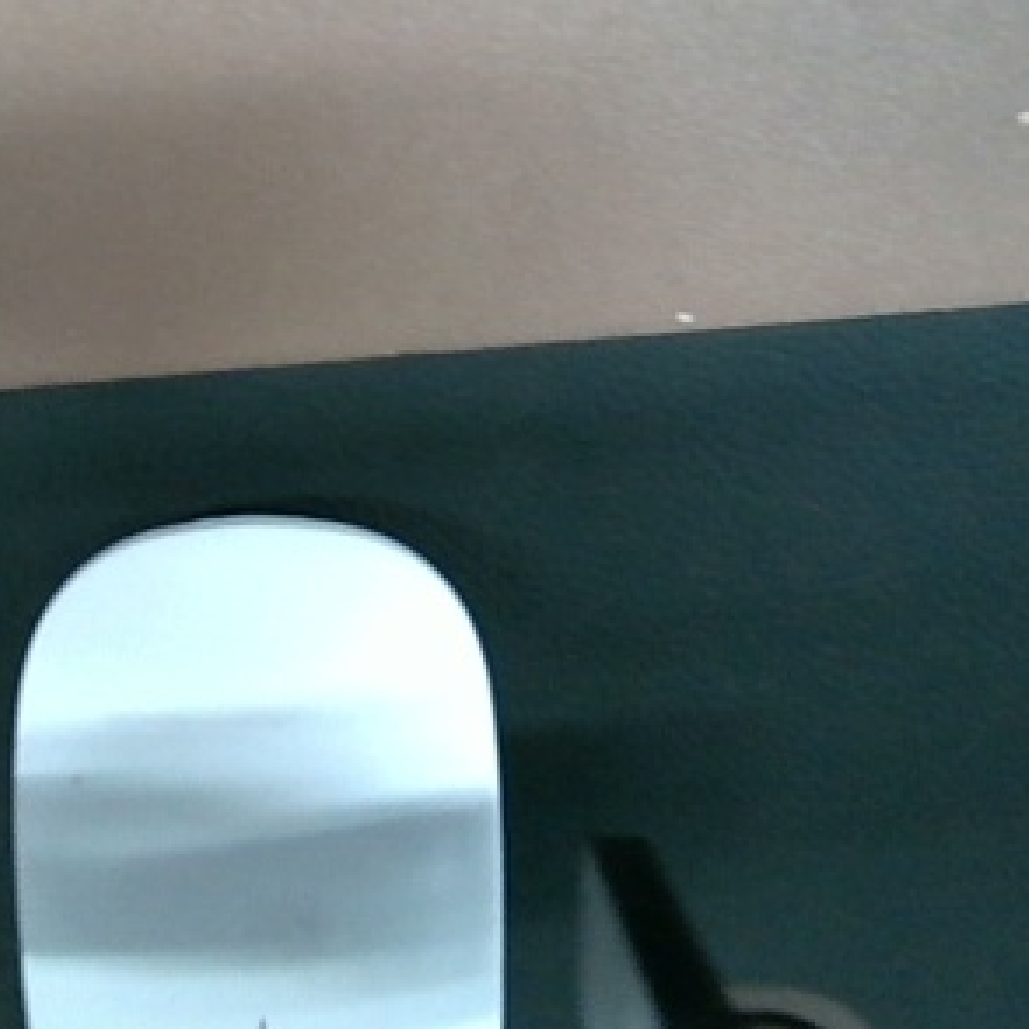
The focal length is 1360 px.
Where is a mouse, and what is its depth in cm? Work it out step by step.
Location: (257, 747)
Edges: (15, 853), (502, 853)
Size in the image = 502 - 15 = 487 px
Actual size ≈ 5.8 cm
Depth = focal length * actual size / size in the image = 1360 * 5.8 / 487 = 16.2 cm
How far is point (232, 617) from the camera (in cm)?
15.7
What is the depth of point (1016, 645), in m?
0.176
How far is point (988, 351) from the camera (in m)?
0.166
